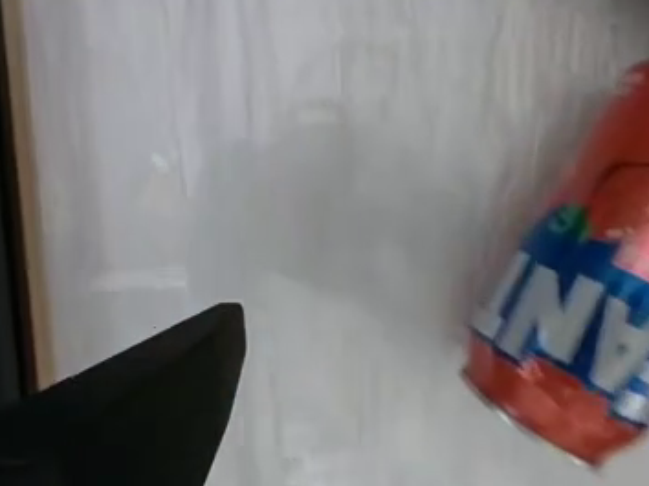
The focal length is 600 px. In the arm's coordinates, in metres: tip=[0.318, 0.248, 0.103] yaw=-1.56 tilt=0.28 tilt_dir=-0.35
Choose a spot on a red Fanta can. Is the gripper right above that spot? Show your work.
Red Fanta can: at (638, 263)
Where the gripper would land: (394, 249)
Offset right in the image ~ 0.063 m
Offset up in the image ~ 0.003 m
Image right, in the arm's axes = (cos(yaw), sin(yaw)) = (cos(-1.56), sin(-1.56)) = (0.011, -1.000)
Image up, in the arm's axes = (-sin(yaw), cos(yaw)) = (1.000, 0.011)
Move = offset right * image right + offset up * image up = 0.063 * (0.011, -1.000) + 0.003 * (1.000, 0.011) = (0.004, -0.063) m
Goal = tip + move = (0.318, 0.248) + (0.004, -0.063) = (0.322, 0.185) m
Distance to move = sqrt(0.004**2 + (-0.063)**2) = 0.063 m
Lined up (within 0.02 m)? 0.063 >= 0.02, so no
